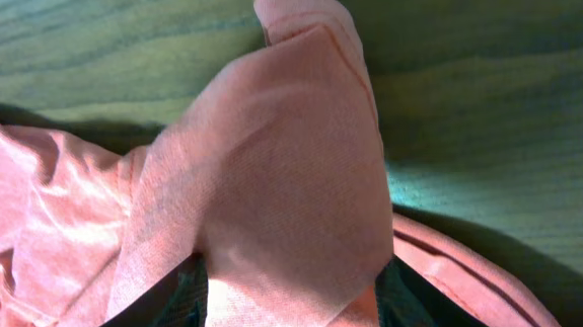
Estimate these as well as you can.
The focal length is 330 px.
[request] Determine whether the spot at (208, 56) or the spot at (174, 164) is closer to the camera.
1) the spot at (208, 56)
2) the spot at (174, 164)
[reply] 2
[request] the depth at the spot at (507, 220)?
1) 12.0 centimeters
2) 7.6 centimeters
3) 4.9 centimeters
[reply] 1
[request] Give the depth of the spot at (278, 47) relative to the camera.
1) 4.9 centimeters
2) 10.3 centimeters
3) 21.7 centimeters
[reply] 2
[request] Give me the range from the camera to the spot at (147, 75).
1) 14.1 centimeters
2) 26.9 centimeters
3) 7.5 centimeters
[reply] 1
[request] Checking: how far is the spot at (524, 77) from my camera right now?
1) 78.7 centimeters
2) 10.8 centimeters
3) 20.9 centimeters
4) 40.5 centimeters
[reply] 2
